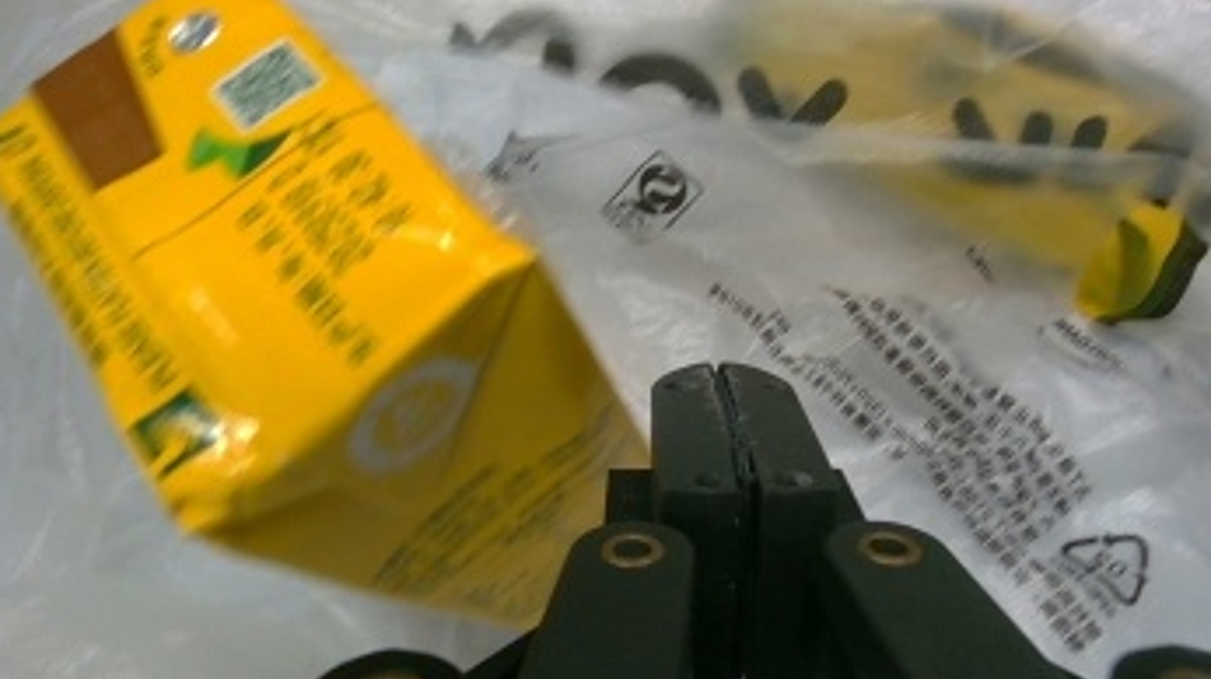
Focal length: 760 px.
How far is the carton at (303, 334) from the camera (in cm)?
6.9
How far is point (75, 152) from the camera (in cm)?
8.0
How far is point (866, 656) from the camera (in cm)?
6.3
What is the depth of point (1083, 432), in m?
0.155
